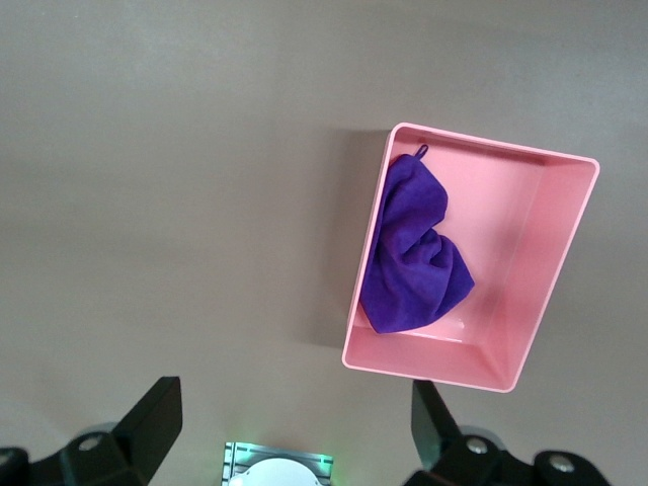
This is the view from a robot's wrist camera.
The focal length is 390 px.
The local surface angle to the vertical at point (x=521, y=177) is 89°.
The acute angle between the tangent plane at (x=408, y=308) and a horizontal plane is 6°.
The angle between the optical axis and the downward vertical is 18°.
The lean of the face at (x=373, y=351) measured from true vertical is 2°.
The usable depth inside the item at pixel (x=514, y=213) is 9.9 centimetres.
